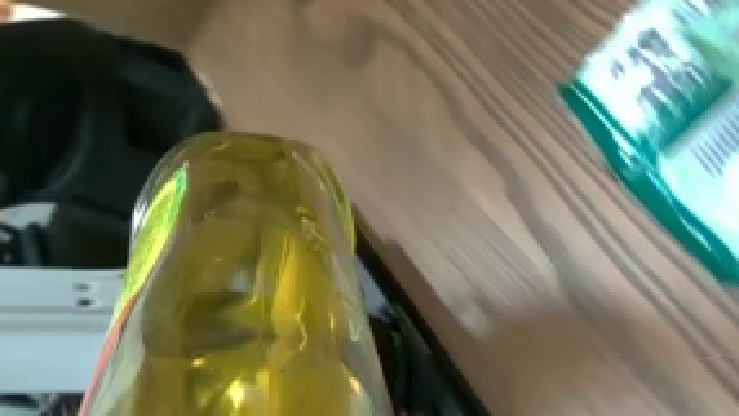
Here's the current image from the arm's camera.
Q: Along the viewing direction, how far away is the surface at x=626, y=81?
A. 45 cm
B. 71 cm
A: A. 45 cm
Q: depth from camera for the surface at x=518, y=254
A. 27 cm
B. 51 cm
C. 97 cm
A: B. 51 cm
Q: Along the viewing direction, how far away is the surface at x=301, y=11?
A. 37 cm
B. 25 cm
C. 53 cm
D. 77 cm
A: D. 77 cm
Q: The surface at x=489, y=202 is how far from the camera?
A. 111 cm
B. 26 cm
C. 54 cm
A: C. 54 cm
Q: I want to know how far the surface at x=107, y=176 is from the camera.
A. 162 cm
B. 82 cm
A: A. 162 cm
Q: How far is the surface at x=107, y=176 to the surface at x=626, y=81?
A. 267 cm
B. 134 cm
A: B. 134 cm
Q: Give me the range from the camera to the surface at x=417, y=195.
A. 59 cm
B. 30 cm
C. 8 cm
D. 15 cm
A: A. 59 cm
Q: Depth estimate for the surface at x=696, y=386, please.
A. 378 cm
B. 87 cm
C. 181 cm
D. 42 cm
A: D. 42 cm
